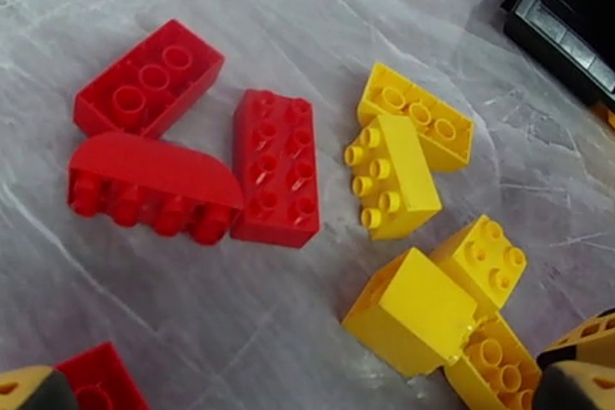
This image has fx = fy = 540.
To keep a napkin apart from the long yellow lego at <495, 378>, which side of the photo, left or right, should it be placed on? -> Left.
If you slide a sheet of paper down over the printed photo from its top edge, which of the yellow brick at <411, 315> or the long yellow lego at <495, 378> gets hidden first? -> The yellow brick.
